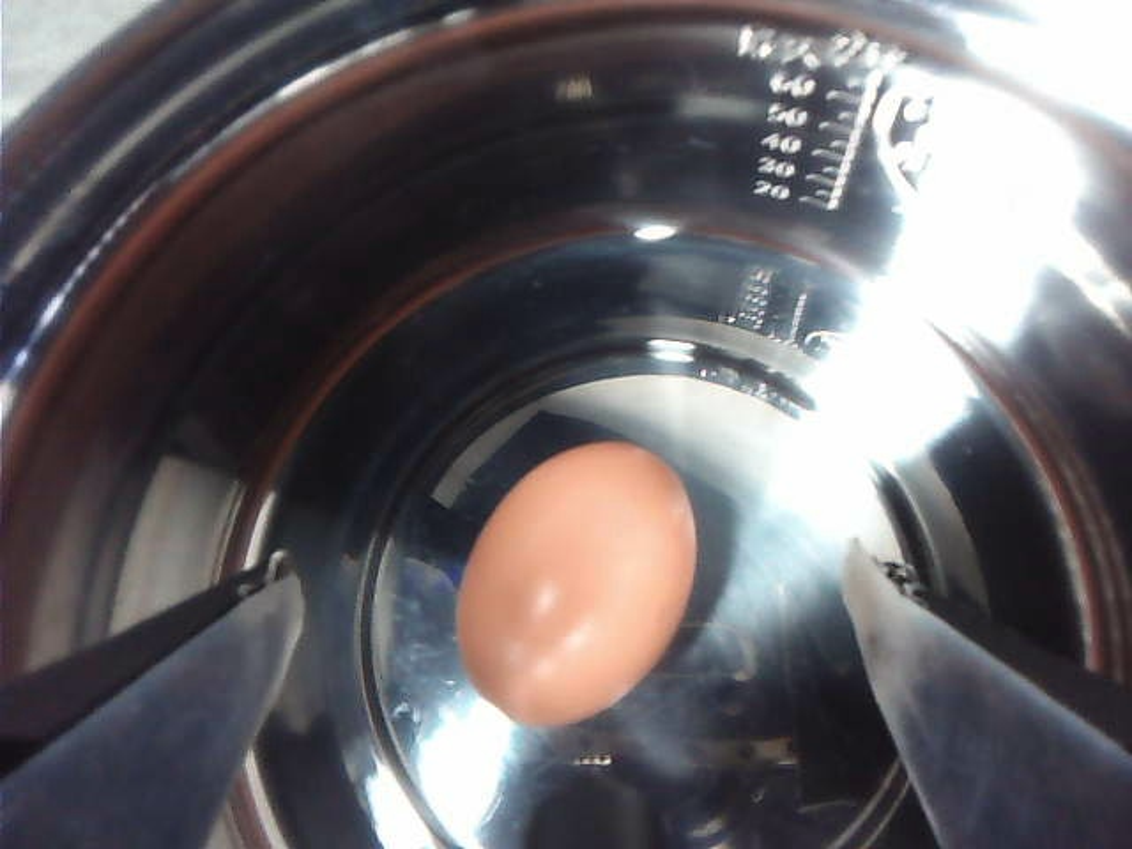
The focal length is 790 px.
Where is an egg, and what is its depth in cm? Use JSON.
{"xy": [579, 582], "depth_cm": 14.1}
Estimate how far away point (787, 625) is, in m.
0.197
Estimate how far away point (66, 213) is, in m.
0.119
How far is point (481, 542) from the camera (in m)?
0.162
